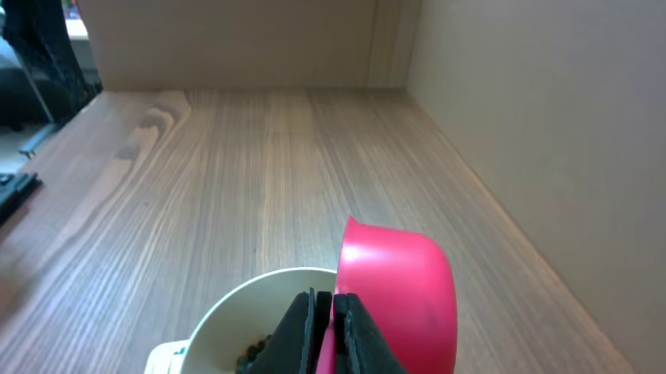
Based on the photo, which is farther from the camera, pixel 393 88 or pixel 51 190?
pixel 393 88

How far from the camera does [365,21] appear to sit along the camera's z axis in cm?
81.2

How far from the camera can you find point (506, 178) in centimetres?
52.3

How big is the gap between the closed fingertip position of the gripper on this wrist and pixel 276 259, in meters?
0.346

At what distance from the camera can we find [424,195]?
0.549m

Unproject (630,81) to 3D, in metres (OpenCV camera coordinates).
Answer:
(0.293, -0.102, 0.326)

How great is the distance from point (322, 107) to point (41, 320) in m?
0.629

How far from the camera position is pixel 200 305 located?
372 millimetres

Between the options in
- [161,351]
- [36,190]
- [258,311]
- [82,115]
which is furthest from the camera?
[82,115]

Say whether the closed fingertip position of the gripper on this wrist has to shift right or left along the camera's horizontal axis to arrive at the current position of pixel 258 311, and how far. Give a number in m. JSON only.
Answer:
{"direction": "left", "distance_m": 0.061}

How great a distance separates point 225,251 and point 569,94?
18.28 inches

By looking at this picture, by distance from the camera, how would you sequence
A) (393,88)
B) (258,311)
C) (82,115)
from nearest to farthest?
1. (258,311)
2. (82,115)
3. (393,88)

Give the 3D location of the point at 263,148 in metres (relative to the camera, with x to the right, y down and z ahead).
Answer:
(-0.126, -0.073, 0.645)

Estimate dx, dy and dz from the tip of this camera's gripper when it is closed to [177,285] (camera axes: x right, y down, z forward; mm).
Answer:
(-177, 81, 297)

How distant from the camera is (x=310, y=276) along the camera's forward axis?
11.54 inches

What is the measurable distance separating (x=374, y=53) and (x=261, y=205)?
0.550 m

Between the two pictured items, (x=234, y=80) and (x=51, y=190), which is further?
(x=234, y=80)

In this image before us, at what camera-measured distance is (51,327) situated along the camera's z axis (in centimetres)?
34.5

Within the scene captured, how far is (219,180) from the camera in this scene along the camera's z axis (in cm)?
55.9

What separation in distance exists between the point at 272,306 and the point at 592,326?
354 mm

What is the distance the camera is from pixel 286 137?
682 millimetres

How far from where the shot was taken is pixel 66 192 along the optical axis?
51.9 cm

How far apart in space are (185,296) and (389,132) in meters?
0.504

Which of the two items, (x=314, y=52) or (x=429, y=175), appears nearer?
(x=429, y=175)

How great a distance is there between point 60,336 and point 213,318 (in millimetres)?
208

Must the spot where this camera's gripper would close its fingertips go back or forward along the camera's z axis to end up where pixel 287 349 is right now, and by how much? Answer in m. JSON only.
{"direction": "back", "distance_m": 0.033}

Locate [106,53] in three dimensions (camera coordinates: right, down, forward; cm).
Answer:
(-53.0, -31.6, 79.4)
